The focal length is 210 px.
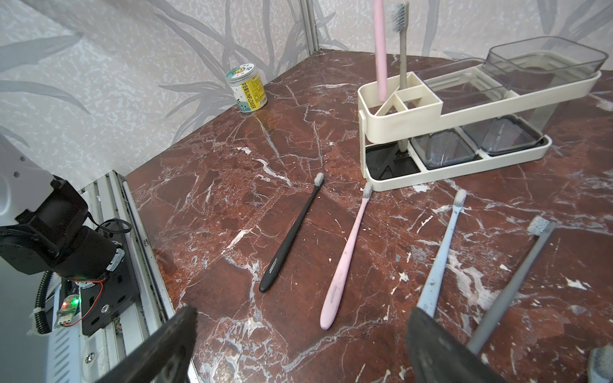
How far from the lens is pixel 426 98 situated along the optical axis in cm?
25.1

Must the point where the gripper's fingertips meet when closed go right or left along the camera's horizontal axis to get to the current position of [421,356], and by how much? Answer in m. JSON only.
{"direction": "right", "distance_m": 0.047}

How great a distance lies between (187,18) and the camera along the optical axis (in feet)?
1.759

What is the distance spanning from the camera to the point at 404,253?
0.250 metres

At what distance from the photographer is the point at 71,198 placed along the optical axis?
11.09 inches

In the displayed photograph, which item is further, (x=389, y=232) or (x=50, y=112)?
(x=50, y=112)

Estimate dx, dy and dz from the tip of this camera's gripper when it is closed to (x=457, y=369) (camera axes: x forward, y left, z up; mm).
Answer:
(-30, -47, 1)

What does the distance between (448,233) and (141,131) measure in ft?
2.289

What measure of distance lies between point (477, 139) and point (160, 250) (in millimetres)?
501

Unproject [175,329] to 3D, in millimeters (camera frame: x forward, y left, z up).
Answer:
(80, 46, -47)

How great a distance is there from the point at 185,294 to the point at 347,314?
0.212m

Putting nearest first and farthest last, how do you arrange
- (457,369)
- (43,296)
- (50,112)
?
(457,369) → (43,296) → (50,112)

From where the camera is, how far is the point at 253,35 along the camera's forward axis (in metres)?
0.651

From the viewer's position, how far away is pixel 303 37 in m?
0.757

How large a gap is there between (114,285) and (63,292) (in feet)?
0.344

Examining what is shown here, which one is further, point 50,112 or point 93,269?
point 50,112

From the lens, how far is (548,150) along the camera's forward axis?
0.289 m

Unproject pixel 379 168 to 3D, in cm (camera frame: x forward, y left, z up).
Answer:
(32.3, -12.1, 3.5)

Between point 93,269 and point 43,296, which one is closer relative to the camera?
point 93,269

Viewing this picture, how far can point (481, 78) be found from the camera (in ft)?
0.863

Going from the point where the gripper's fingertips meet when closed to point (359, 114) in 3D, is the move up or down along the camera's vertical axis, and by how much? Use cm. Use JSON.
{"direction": "up", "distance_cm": 14.2}

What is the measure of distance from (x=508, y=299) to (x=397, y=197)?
145mm

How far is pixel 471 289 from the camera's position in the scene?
212 mm

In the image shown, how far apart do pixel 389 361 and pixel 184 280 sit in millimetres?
265

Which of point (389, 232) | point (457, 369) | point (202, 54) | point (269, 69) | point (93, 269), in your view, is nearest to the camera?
point (457, 369)

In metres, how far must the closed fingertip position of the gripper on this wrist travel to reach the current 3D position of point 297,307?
0.162

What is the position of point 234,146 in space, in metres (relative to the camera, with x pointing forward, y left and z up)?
(0.490, 0.148, 0.098)
